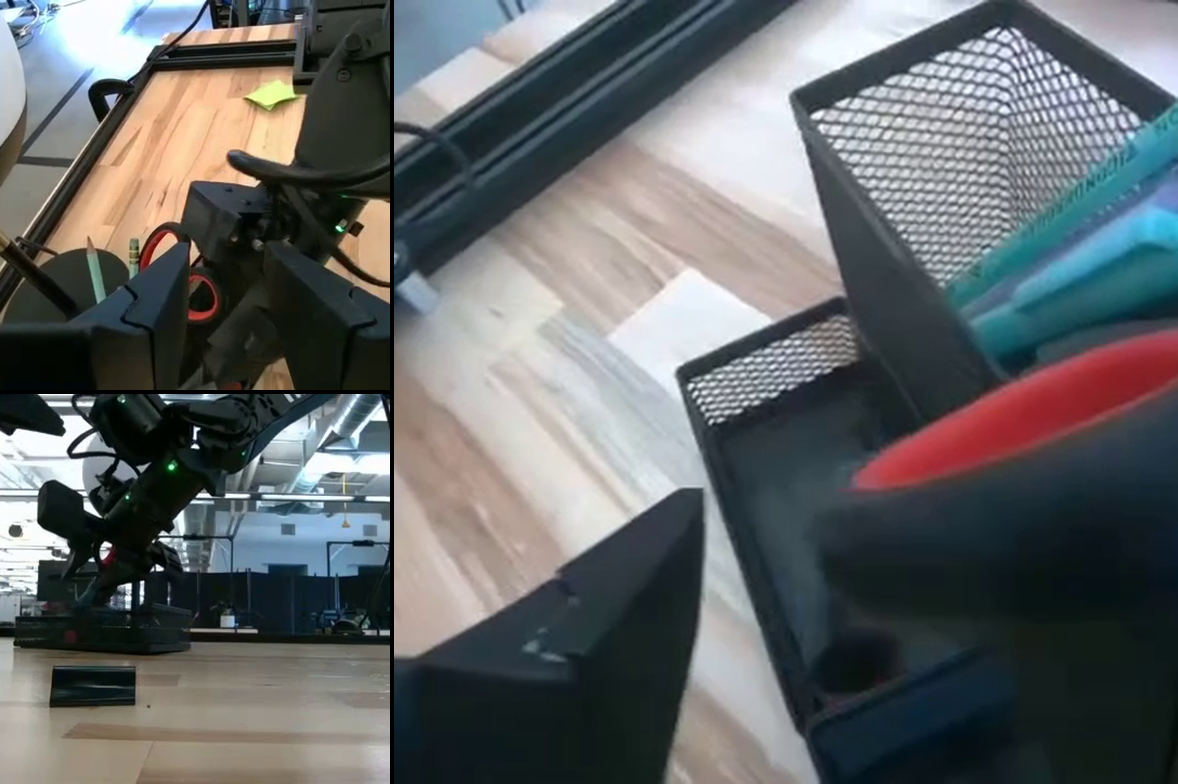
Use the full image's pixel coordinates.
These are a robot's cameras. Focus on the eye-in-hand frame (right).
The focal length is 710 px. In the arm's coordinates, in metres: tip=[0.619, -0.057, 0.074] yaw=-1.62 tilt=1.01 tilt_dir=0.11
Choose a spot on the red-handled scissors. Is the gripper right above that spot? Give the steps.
Red-handled scissors: pixel (1098, 438)
Spot straight below the gripper: (894, 652)
Error right in the picture: about 0.027 m
Error up in the picture: about -0.020 m, after correcting for the viewing angle (in raw pixels, the point is above the landing spot)
Picture right, in the arm's axes = (cos(yaw), sin(yaw)) = (cos(-1.62), sin(-1.62)) = (-0.049, -0.999)
Picture up, in the arm's axes = (-sin(yaw), cos(yaw)) = (0.999, -0.049)
Move = error right * picture right + error up * picture up = 0.027 * (-0.049, -0.999) + (-0.020) * (0.999, -0.049) = (-0.021, -0.026) m
New position = tip + move = (0.619, -0.057) + (-0.021, -0.026) = (0.598, -0.083) m
Distance to move = sqrt((-0.021)^2 + (-0.026)^2) = 0.033 m
Lined up (within 0.02 m)? 0.033 >= 0.02, so no
